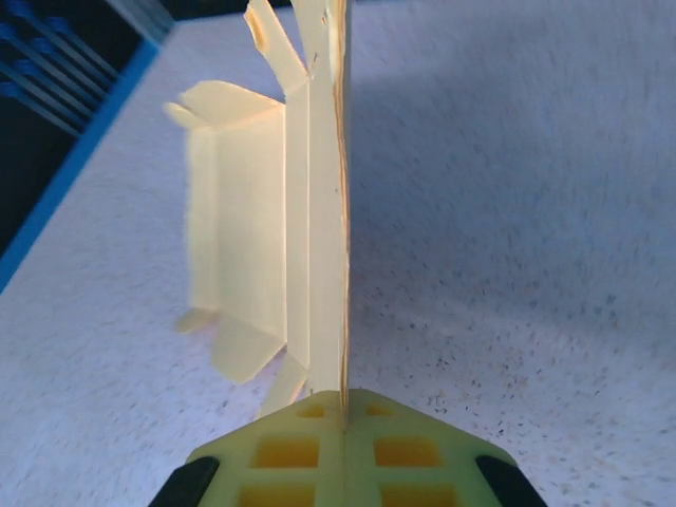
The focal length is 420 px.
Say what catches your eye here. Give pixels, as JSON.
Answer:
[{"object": "paper box", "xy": [317, 211]}]

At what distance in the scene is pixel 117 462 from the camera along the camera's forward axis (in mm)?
319

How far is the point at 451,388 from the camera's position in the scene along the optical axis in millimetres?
237

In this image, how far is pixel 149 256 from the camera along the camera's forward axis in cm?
40.6

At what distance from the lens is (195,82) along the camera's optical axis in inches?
19.93

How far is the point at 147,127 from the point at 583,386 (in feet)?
1.733

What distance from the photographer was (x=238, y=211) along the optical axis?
0.949 ft

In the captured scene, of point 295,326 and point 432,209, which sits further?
point 432,209

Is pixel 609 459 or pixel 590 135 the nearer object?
pixel 609 459

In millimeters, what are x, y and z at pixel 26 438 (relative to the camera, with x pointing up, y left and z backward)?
(-166, 286, -375)

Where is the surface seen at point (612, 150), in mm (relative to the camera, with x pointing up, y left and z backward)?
(66, -168, -252)

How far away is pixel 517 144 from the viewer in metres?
0.282

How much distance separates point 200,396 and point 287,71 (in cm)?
23.7

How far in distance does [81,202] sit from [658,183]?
22.55 inches

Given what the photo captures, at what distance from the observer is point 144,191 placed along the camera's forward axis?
1.501ft

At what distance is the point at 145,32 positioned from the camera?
63.6 centimetres

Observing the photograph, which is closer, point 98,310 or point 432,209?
point 432,209

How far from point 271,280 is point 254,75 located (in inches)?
11.59
